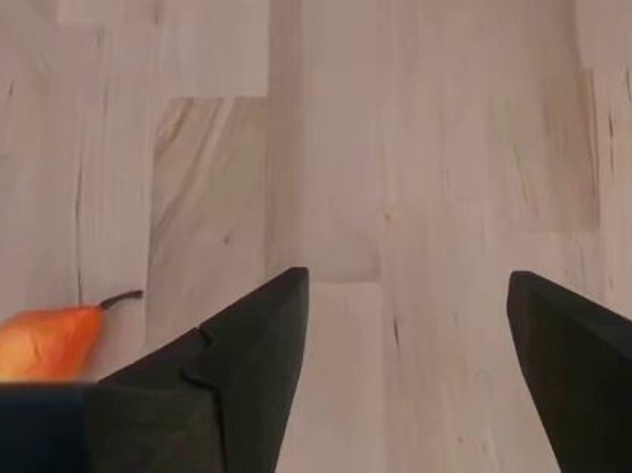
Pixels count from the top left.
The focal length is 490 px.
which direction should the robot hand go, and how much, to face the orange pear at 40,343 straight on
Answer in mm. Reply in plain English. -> Needs 120 mm to the left and 45 mm down to point at the orange pear at 40,343.
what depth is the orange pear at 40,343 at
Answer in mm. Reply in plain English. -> That's 161 mm.
